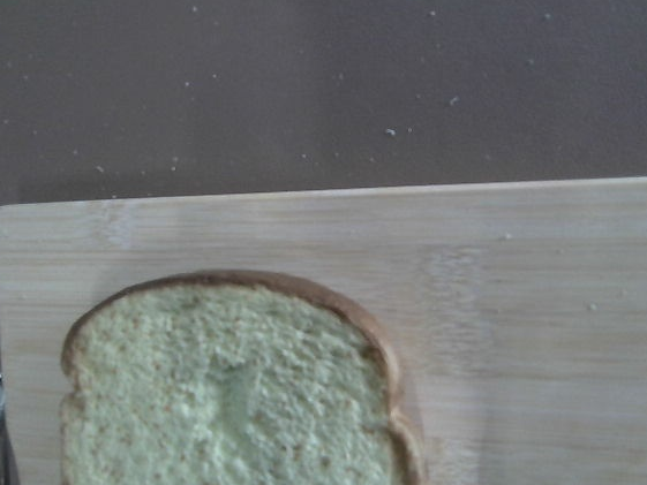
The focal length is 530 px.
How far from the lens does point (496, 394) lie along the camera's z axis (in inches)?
6.09

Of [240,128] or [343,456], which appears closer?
[343,456]

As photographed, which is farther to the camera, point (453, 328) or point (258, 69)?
point (258, 69)

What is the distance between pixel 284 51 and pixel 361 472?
0.134 m

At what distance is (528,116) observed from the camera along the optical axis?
0.528 ft

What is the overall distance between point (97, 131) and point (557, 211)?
0.530ft

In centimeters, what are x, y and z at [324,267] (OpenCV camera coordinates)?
(0.0, 0.8, 16.5)

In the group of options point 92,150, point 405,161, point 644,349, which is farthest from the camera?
point 92,150

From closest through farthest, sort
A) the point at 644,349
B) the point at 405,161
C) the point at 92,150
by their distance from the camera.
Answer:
the point at 644,349
the point at 405,161
the point at 92,150

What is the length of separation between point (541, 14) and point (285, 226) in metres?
0.101

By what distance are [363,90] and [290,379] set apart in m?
0.094

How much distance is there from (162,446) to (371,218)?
9.3 cm

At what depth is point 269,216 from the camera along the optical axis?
0.555 feet

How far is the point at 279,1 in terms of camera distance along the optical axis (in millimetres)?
178

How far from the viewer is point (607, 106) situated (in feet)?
0.509

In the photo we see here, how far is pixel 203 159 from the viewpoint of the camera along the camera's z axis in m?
0.189

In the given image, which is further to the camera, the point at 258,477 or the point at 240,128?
the point at 240,128

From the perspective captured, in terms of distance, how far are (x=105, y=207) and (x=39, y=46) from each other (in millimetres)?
74

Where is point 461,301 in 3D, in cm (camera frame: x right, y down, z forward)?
(4.0, 1.7, 15.5)

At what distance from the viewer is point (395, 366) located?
0.489 ft

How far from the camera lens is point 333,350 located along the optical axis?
14.8cm

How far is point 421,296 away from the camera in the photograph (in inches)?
6.23

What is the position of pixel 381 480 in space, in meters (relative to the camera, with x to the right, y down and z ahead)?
(0.016, 0.066, 0.148)
